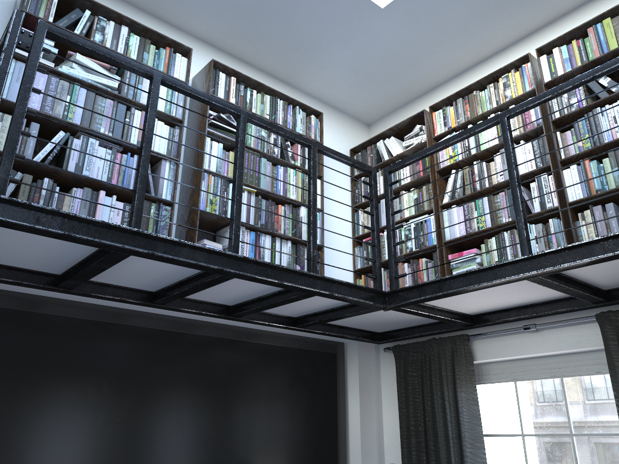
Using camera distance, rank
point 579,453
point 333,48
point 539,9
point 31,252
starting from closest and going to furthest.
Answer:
point 31,252 → point 579,453 → point 539,9 → point 333,48

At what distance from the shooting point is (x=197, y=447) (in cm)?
326

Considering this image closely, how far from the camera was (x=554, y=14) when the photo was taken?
3861 millimetres

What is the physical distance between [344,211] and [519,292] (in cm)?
180

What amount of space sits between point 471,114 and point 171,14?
2304 mm

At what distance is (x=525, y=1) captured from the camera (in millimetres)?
3745

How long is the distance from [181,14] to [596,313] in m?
3.36

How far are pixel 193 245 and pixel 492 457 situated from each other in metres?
2.56

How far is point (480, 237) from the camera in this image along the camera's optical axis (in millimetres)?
3703

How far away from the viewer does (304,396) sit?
3890 millimetres

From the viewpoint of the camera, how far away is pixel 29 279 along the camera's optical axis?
109 inches

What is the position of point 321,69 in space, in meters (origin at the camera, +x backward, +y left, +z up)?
(-4.43, -0.10, 1.17)

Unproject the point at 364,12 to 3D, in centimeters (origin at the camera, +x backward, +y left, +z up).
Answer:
(-385, -40, 142)

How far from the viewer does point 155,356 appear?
128 inches

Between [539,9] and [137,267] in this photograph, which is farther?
[539,9]

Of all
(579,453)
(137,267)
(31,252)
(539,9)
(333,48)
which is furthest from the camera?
(333,48)

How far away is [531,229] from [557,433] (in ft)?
4.15

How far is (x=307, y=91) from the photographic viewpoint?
15.5 ft

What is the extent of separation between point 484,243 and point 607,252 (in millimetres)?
1485

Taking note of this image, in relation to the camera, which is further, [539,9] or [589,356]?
[539,9]

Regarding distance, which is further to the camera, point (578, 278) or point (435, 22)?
point (435, 22)

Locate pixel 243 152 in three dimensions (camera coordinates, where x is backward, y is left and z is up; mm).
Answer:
(-2818, 345, 305)

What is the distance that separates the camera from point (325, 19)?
3913 mm
